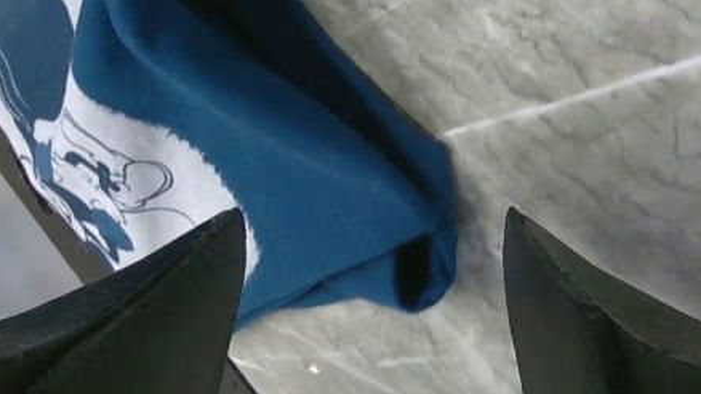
Robot, is the blue cloth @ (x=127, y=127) under 6 inches from your finger tips?
[A] Yes
[B] No
A
